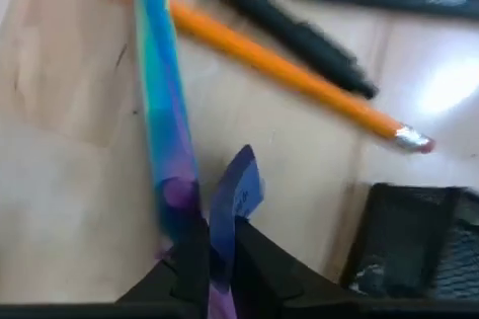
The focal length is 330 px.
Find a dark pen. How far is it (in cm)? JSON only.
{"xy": [306, 42], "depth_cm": 13.0}
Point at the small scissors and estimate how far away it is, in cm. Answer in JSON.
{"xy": [166, 122], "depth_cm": 11.1}
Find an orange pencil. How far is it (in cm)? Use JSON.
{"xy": [296, 75], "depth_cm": 13.0}
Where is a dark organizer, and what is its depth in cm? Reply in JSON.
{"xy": [437, 254], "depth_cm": 11.5}
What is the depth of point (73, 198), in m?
0.113
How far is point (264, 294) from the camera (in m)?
0.068
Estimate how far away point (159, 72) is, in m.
0.112
